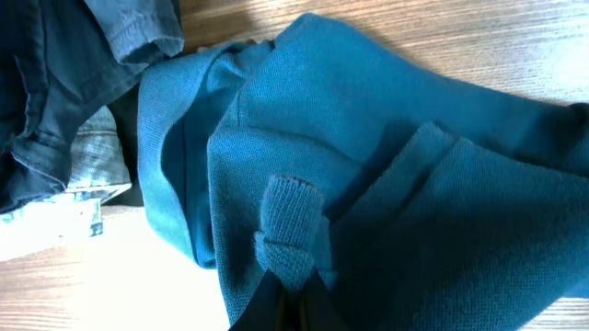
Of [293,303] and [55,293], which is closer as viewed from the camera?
[293,303]

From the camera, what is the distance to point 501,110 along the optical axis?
0.648 feet

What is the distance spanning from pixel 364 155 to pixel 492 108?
95 millimetres

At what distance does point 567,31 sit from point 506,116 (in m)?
0.066

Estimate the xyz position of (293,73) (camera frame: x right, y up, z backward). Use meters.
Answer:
(-0.001, 0.053, -0.170)

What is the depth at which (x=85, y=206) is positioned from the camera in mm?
213

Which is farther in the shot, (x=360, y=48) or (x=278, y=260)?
(x=360, y=48)

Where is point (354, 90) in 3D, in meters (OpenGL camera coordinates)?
(0.036, 0.046, -0.182)

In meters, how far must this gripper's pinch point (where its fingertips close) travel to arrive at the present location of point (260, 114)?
0.098

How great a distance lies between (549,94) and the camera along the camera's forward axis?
20.8 centimetres

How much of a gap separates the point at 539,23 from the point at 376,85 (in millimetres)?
116

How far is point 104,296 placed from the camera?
31.4 cm

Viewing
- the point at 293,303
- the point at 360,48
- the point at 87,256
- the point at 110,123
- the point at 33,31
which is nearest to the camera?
the point at 293,303

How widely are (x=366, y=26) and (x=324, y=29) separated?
40 millimetres

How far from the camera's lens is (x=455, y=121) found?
7.60 inches

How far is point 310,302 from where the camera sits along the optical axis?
0.065 metres

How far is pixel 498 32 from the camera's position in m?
0.196

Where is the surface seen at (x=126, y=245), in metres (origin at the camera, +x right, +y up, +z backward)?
(-0.163, -0.076, -0.286)

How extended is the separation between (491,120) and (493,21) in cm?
6.5

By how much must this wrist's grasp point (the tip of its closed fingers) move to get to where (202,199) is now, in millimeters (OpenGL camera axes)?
(-68, 10, -125)

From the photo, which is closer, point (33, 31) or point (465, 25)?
point (33, 31)

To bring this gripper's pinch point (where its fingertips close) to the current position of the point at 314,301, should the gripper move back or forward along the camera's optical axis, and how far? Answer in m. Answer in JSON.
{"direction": "back", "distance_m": 0.030}

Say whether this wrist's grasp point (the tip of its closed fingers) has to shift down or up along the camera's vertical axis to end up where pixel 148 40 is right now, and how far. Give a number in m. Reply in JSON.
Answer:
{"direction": "up", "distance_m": 0.093}

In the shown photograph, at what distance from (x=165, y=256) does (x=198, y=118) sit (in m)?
0.160

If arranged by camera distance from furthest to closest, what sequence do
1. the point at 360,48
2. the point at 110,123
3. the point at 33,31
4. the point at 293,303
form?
the point at 110,123 → the point at 360,48 → the point at 33,31 → the point at 293,303

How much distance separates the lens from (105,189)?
0.217 meters

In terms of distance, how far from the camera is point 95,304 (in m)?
0.320
